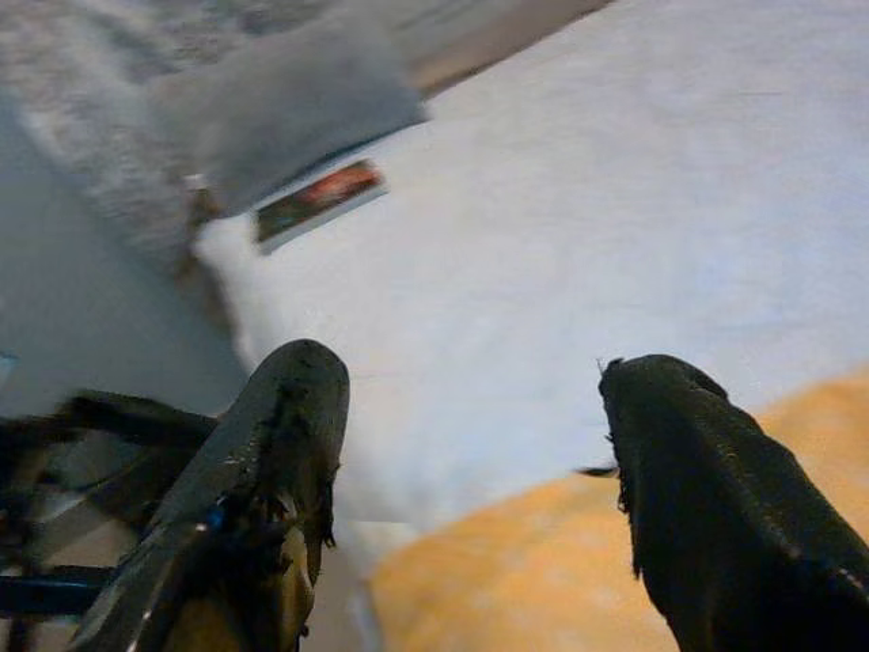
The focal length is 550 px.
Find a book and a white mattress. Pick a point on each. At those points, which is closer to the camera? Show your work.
Book: pixel (350, 186), depth ≈ 82.1 cm
White mattress: pixel (646, 184), depth ≈ 55.3 cm
Compare the depths: 55.3 < 82.1
Closer to the camera: white mattress
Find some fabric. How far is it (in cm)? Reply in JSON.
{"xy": [532, 573], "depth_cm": 29.8}
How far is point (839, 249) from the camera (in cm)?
39.4
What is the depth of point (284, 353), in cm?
9.2
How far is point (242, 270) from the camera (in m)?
0.801
